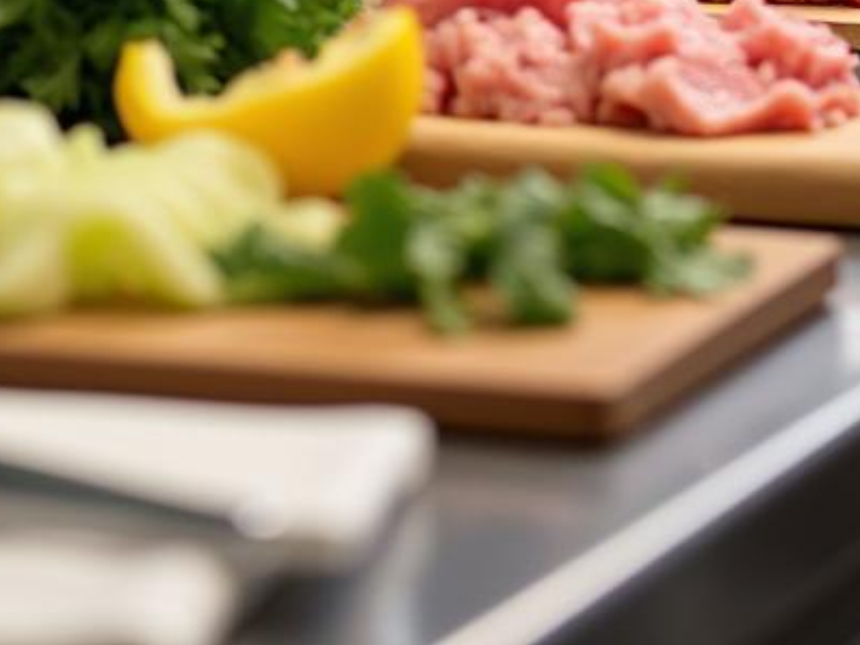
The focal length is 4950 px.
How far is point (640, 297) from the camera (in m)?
1.665
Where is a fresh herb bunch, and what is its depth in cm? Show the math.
Location: (494, 243)
Edges: (219, 258), (741, 258)
Size in the image = 741 - 219 = 522 px
Physical size ~ 17.4 cm
Depth = focal length * physical size / size in the image = 4950 * 17.4 / 522 = 165.0 cm
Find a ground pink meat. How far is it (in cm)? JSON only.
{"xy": [611, 48], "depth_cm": 189.7}
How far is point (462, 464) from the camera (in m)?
1.567
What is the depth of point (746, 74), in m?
1.900
